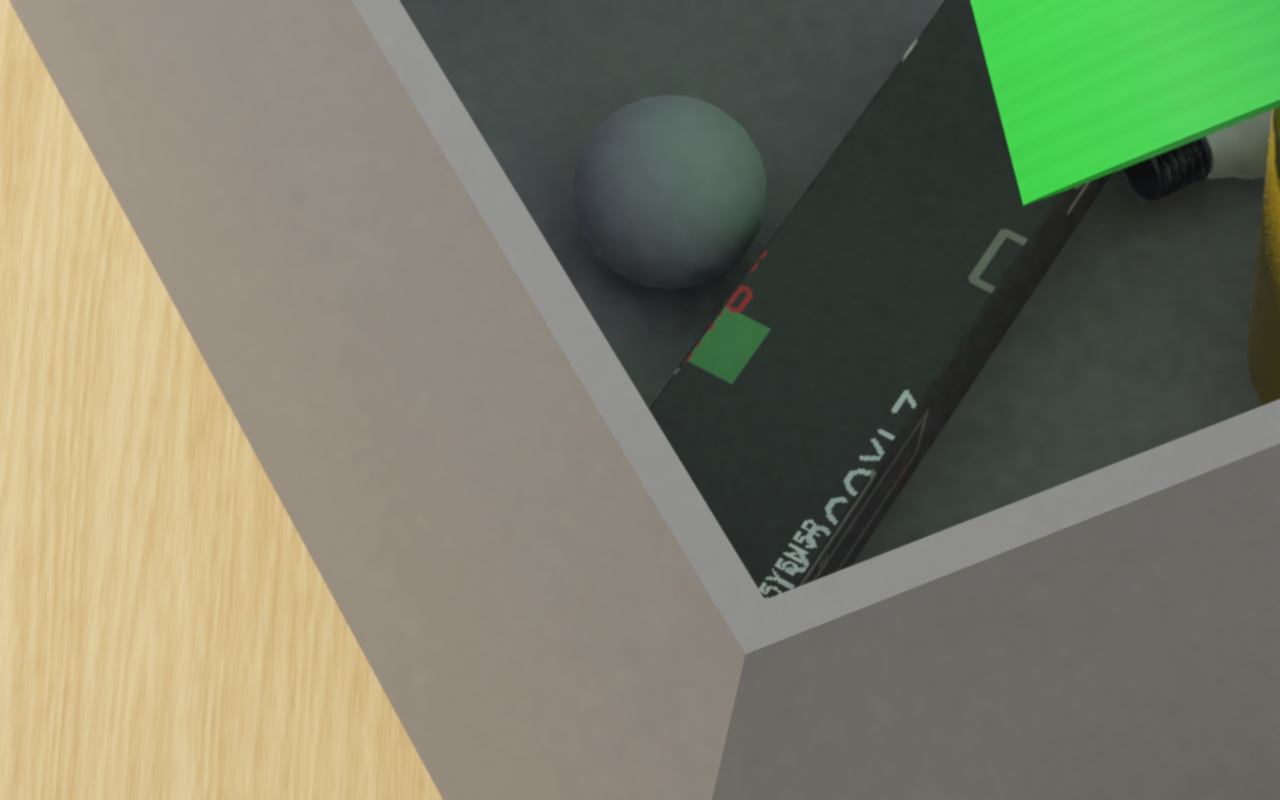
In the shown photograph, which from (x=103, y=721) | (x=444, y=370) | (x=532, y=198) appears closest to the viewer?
(x=444, y=370)

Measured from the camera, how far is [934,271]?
78.9 cm

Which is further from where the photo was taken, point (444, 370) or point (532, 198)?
point (532, 198)

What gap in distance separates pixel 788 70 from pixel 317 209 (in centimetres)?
19.1

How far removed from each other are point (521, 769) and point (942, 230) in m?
0.162

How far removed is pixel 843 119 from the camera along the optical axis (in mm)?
854

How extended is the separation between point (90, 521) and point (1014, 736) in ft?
0.711

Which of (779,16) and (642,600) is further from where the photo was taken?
(779,16)

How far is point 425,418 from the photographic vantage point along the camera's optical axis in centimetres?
67.9

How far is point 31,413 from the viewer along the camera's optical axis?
0.792 metres

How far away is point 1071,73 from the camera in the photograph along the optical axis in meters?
0.689

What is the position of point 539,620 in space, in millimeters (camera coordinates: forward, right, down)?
(659, -17, 37)

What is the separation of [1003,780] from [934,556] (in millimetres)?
84

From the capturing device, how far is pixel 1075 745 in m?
0.664

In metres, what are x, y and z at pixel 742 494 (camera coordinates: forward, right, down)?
(0.753, 0.020, 0.018)

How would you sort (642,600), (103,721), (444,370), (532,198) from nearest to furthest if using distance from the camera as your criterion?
(642,600) → (444,370) → (103,721) → (532,198)

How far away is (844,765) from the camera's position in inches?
24.57

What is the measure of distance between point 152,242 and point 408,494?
131 mm

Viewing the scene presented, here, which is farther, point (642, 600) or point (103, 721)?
point (103, 721)

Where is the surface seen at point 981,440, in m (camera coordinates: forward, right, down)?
(0.808, 0.070, 0.008)

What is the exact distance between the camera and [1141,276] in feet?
2.747

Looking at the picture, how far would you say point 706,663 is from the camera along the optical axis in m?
0.592
